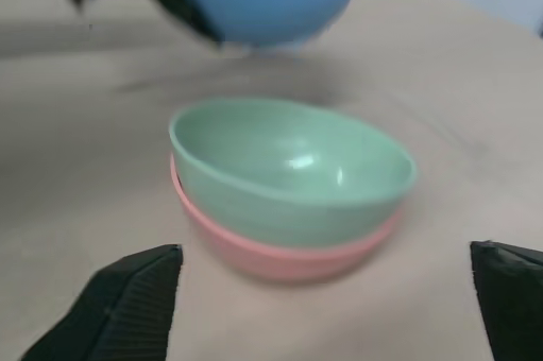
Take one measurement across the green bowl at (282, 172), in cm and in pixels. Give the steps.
True size ≈ 12.8 cm
Endpoints: (174, 148), (400, 200)
Size in the image = √((400 − 174)² + (200 − 148)²) = 232 px
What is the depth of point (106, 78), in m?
0.37
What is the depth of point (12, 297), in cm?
21.9
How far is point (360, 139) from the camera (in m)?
0.29
